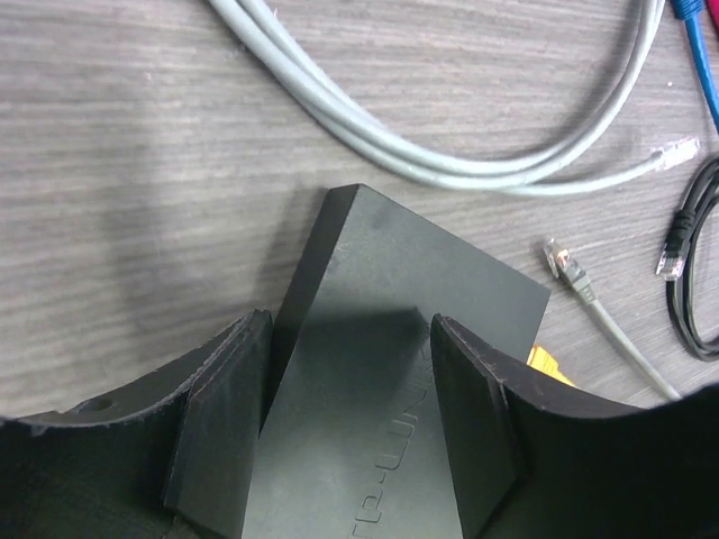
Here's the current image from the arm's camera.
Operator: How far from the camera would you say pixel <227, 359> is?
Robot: about 10.3 cm
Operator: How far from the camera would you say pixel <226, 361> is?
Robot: about 10.2 cm
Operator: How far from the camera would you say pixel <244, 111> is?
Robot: about 14.3 cm
